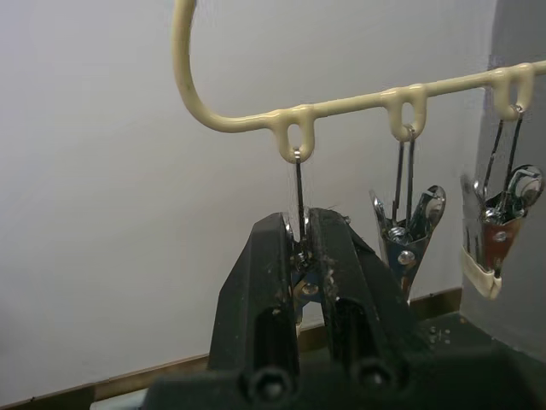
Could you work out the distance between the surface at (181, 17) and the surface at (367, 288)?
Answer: Roughly 8.4 cm.
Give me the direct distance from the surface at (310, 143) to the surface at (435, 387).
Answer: Just about 7.3 cm.
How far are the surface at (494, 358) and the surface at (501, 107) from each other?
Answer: About 16.7 cm apart.
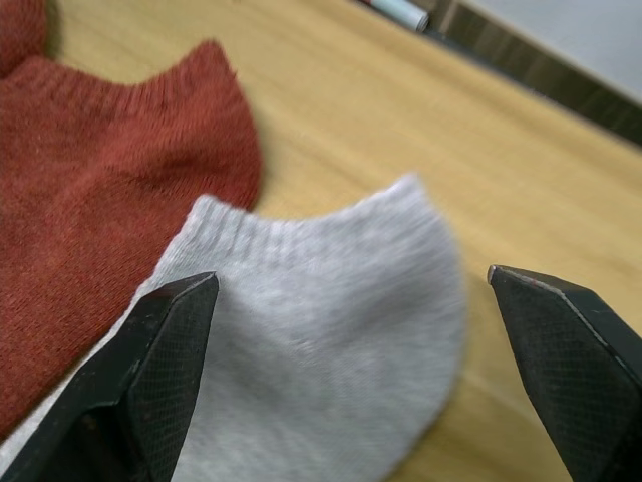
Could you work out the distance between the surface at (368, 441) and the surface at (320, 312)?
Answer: Roughly 3.3 cm.
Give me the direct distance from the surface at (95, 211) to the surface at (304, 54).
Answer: Just about 9.0 cm.
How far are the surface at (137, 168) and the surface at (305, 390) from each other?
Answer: About 8.2 cm apart.
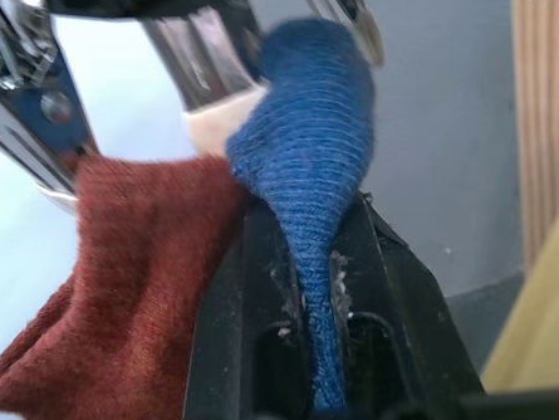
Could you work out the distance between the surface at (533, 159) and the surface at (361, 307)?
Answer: Roughly 36.0 cm.
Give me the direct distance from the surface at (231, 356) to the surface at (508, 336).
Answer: Just about 23.8 cm.
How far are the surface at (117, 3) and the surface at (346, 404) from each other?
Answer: About 6.6 cm apart.
